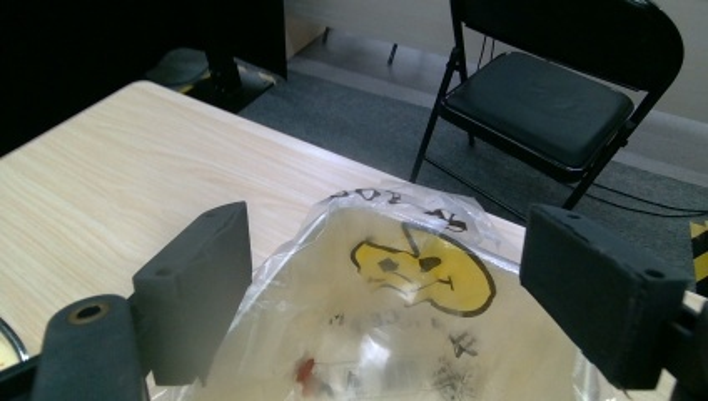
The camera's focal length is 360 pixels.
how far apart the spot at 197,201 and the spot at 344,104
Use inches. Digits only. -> 50.5
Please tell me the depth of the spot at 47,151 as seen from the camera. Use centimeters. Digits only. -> 47.0
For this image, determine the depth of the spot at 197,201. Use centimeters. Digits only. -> 42.0
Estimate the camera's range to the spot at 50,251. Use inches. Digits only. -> 14.7
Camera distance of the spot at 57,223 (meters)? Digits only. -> 0.396
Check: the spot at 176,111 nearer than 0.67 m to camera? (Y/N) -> Y
